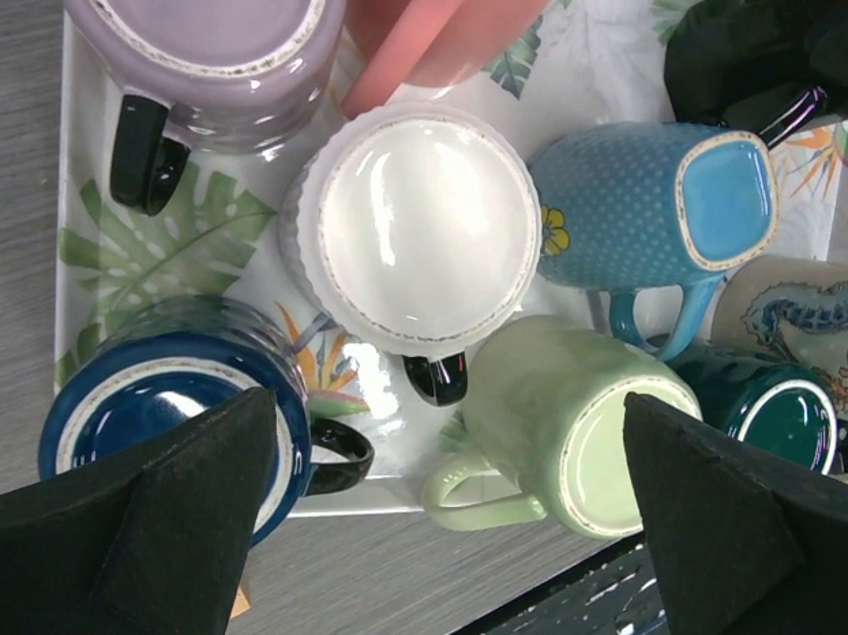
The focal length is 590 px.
Which image half, right or left, should the arm drop a lid in so it shares a side with the part of the leaf-print tray at (571, 79)? Format: JSON
Answer: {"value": "right"}
For a vector drawn from the mug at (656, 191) to the handle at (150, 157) in image coordinates, does its horizontal component point right or left? Format: JSON
Answer: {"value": "left"}
Which direction, left or right, would you tug the leaf-print tray at (571, 79) to get it farther from the middle of the image? Format: JSON
Answer: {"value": "right"}
To come at the mug from its side facing away from the gripper, should you approach it from its right or left, in the camera's view? Format: JSON
Answer: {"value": "right"}
